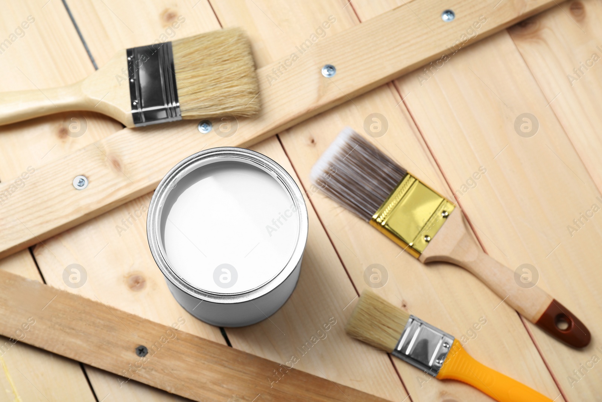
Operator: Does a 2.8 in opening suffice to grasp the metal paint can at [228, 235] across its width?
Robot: no
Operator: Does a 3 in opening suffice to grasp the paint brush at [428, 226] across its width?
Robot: yes
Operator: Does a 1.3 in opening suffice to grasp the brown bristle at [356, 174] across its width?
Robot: no
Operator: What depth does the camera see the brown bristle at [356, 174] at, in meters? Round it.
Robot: Approximately 0.62 m.
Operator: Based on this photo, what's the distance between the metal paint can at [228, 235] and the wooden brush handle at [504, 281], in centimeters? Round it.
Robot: About 22 cm, straight-line.
